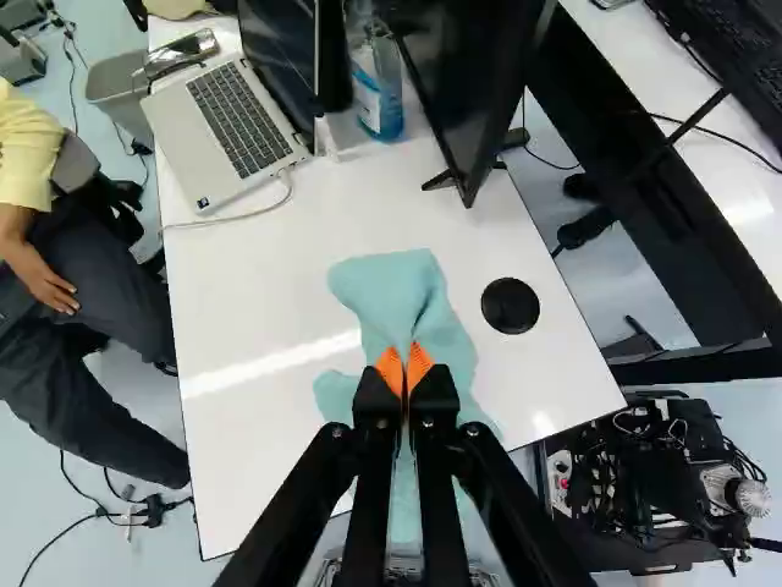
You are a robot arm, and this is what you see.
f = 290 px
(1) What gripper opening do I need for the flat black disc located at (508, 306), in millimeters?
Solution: roughly 90 mm
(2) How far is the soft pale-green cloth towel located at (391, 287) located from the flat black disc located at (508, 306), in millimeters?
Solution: roughly 296 mm
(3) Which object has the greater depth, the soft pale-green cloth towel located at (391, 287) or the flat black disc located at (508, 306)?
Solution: the flat black disc
